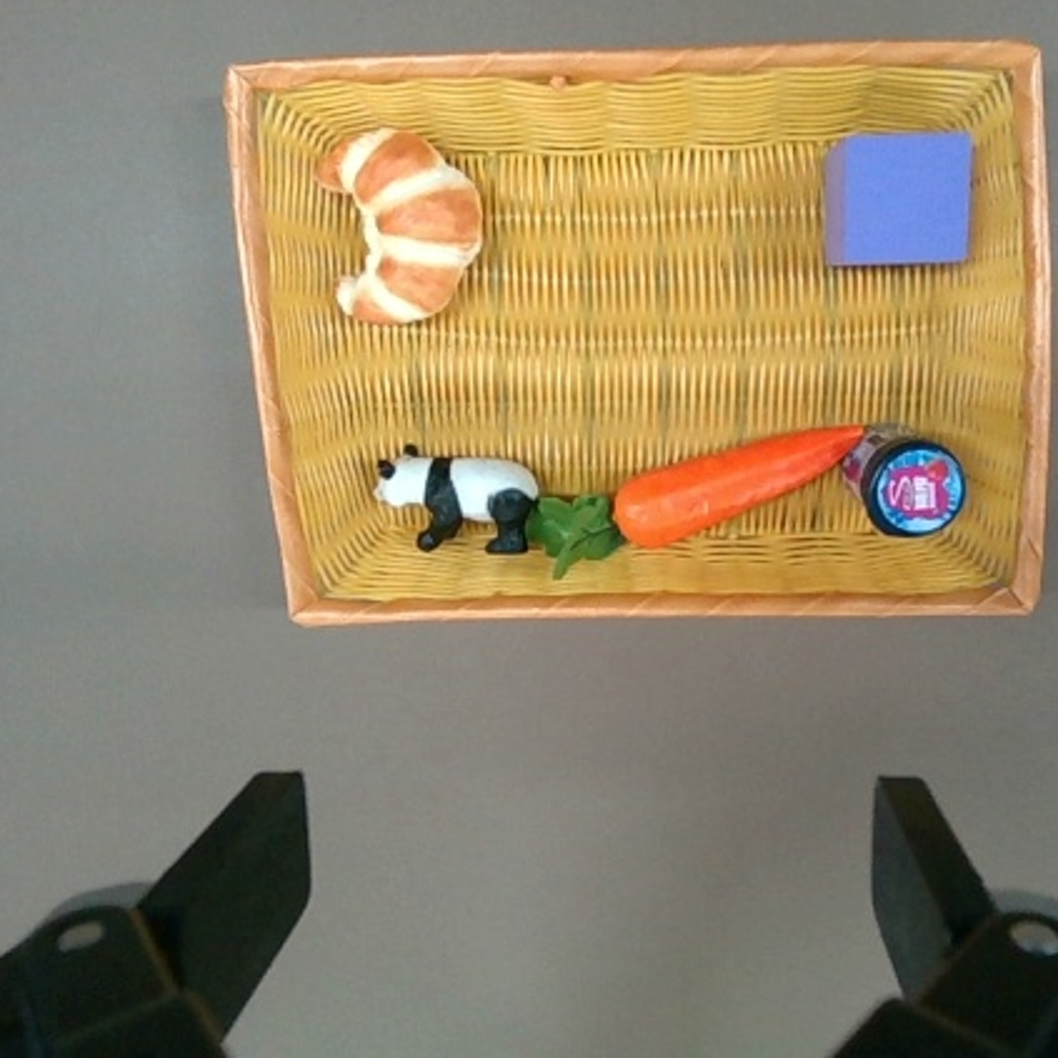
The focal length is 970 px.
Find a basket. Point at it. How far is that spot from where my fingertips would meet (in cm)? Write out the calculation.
Where the fingertips would meet: at (590, 834), depth: about 16.4 cm
Basket: at (651, 313), depth: about 53.8 cm
Ahead = object depth - fingertip depth = 53.8 - 16.4 = 37.4 cm
Right of the fingertips: about 1.1 cm
Down from the fingertips: about -14.8 cm
Straight-line distance = sqrt(ahead^2 + right^2 + down^2) = sqrt(37.4^2 + 1.1^2 + (-14.8)^2) = 40.2 cm
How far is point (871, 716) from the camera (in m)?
0.58
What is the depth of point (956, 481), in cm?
46.5
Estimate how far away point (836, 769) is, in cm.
58.3
